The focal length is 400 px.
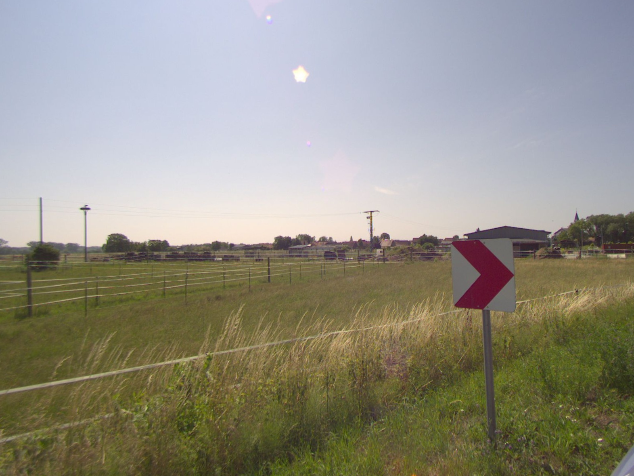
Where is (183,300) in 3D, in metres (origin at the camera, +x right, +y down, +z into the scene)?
(-7.05, 3.21, 21.67)

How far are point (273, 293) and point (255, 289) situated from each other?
4.92 meters

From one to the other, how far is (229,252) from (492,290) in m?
61.3

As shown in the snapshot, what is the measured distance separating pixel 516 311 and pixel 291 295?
37.6ft

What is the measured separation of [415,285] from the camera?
84.4 feet

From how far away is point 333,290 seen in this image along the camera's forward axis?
23.8 meters

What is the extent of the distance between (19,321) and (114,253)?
6814cm

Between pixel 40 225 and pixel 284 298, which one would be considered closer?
pixel 284 298

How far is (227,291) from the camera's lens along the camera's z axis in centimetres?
2790

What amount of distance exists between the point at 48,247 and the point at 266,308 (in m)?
53.0

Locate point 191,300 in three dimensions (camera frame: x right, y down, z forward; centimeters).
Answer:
(-687, 331, 2237)

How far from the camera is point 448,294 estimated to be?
824 inches

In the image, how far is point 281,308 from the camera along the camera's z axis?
721 inches

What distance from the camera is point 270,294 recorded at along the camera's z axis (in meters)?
23.1

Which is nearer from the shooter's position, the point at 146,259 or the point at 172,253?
the point at 146,259

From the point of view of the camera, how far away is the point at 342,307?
1711cm

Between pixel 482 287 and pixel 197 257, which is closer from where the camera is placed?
pixel 482 287

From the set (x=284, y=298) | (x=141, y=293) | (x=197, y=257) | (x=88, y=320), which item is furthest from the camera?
(x=197, y=257)

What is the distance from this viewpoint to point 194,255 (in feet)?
261

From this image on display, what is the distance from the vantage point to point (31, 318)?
17.8 metres

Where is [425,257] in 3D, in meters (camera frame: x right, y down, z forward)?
(19.02, 3.20, 69.08)

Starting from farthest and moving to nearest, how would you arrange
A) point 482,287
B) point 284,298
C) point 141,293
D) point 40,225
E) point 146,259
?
1. point 146,259
2. point 40,225
3. point 141,293
4. point 482,287
5. point 284,298

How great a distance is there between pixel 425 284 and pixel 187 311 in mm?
15337
